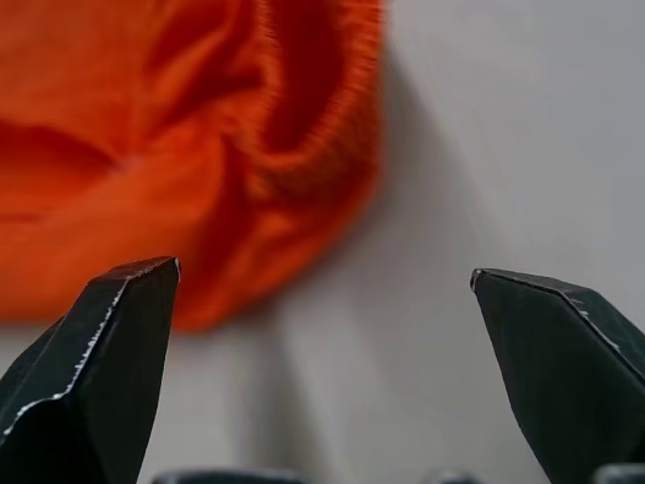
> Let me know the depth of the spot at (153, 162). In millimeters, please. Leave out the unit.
140
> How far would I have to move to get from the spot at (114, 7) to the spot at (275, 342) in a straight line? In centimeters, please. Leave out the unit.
15.3
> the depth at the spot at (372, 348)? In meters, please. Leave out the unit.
0.136
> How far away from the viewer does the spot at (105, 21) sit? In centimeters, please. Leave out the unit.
19.1
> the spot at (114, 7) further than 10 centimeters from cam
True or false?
true
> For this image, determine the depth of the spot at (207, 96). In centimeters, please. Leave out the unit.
16.3
